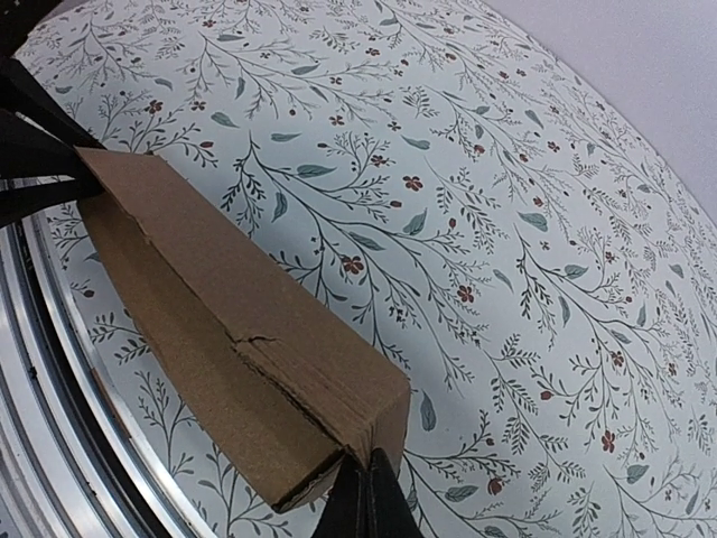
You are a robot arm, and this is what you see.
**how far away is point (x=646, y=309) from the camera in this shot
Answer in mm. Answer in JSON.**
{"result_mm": 313}

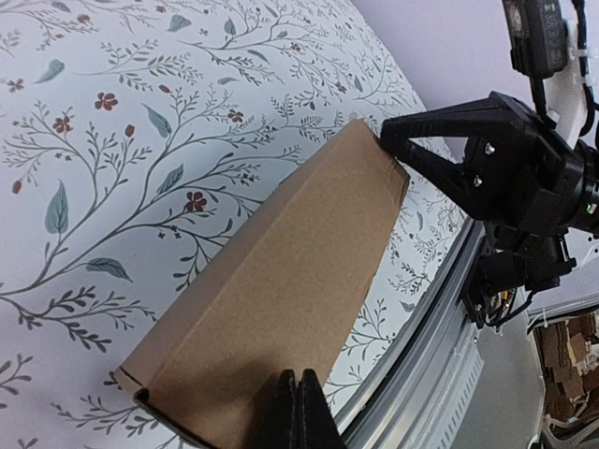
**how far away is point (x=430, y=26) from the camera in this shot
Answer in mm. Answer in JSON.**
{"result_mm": 529}

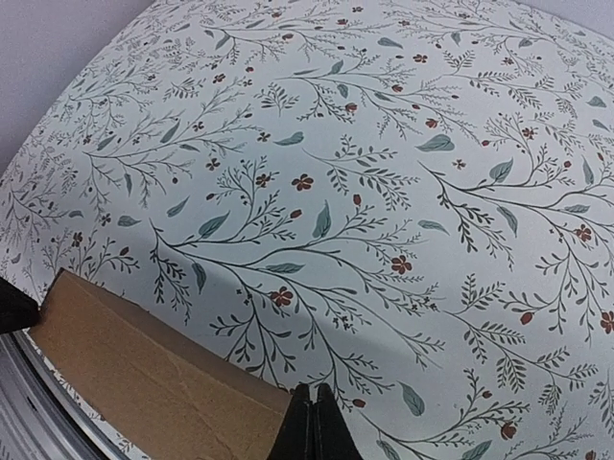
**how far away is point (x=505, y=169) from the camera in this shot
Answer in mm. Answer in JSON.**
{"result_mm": 240}

